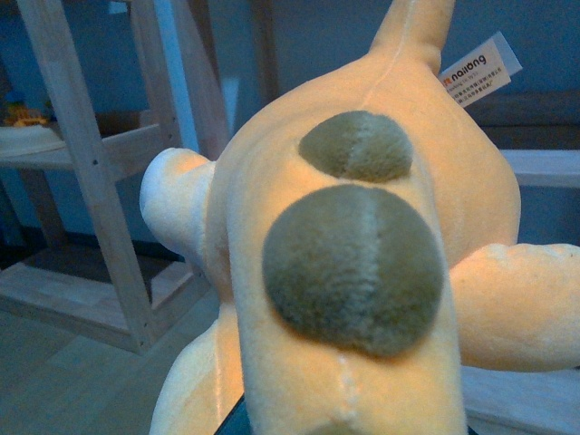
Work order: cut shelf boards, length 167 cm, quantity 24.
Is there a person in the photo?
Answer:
No, there is no person in view.
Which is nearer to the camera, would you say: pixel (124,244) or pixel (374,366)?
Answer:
Pixel (374,366)
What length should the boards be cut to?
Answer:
The boards should be cut to 167 cm.
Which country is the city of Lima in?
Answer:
Lima is in Peru.
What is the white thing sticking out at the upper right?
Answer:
A printed fabric tag
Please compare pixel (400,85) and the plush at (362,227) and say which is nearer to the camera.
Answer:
The plush at (362,227)
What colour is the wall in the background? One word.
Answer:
Blue
